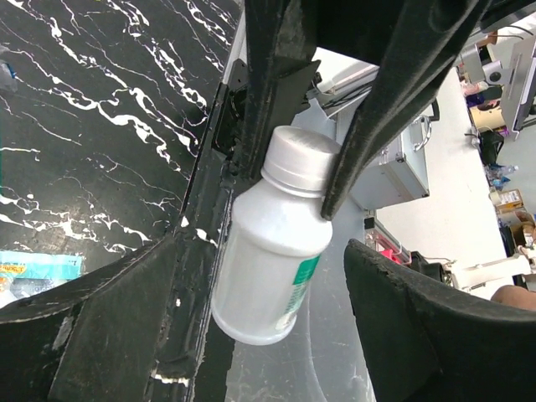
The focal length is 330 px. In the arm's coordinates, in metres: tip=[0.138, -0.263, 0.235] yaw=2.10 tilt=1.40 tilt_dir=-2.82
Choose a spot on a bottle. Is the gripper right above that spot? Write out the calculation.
Bottle: pixel (280, 234)
Spot straight below the gripper: (257, 245)
Offset right in the image ≈ -0.012 m (as if seen from straight overhead; perspective puts the point's pixel right of the landing spot)
Offset up in the image ≈ -0.003 m
Image right, in the arm's axes = (cos(yaw), sin(yaw)) = (cos(2.10), sin(2.10)) = (-0.505, 0.863)
Image up, in the arm's axes = (-sin(yaw), cos(yaw)) = (-0.863, -0.505)
Move = offset right · image right + offset up · image up = -0.012 · (-0.505, 0.863) + (-0.003) · (-0.863, -0.505) = (0.009, -0.009) m
New position = tip + move = (0.138, -0.263) + (0.009, -0.009) = (0.147, -0.272) m
Distance to move = √(0.009² + (-0.009)²) = 0.013 m
Lined up (within 0.02 m)? 0.013 < 0.02, so yes
